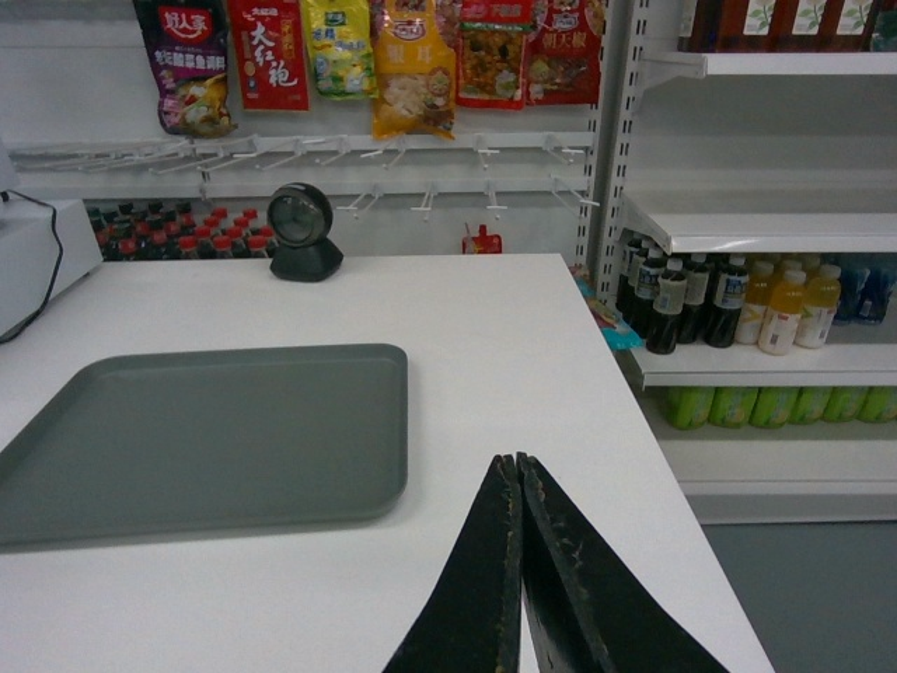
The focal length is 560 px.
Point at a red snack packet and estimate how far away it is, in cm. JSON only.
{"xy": [266, 27], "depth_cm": 108.3}
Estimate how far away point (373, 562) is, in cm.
39.1
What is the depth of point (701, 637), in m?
0.348
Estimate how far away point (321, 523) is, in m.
0.422
